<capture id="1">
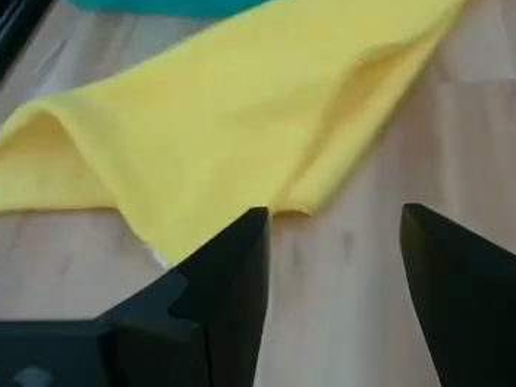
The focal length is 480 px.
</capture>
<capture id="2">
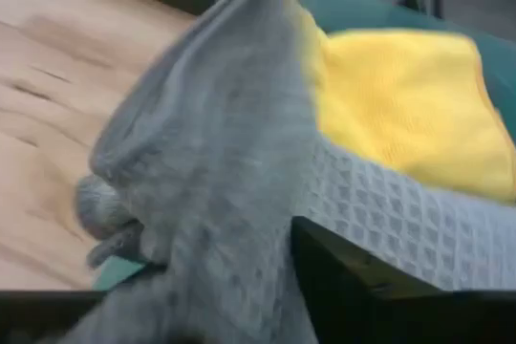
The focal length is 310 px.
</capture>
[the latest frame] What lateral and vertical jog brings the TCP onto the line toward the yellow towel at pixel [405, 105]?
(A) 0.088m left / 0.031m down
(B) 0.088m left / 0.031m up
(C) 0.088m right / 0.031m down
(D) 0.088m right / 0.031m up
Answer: D
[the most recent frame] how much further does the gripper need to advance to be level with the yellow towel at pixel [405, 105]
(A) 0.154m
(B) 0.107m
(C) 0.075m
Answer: C
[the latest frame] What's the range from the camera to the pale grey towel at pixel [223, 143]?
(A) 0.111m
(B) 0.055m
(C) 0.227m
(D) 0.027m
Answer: A
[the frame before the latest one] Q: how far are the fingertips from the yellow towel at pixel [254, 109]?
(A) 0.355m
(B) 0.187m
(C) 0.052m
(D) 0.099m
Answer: B
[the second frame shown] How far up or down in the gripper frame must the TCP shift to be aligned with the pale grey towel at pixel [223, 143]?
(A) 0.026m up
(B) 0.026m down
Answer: A
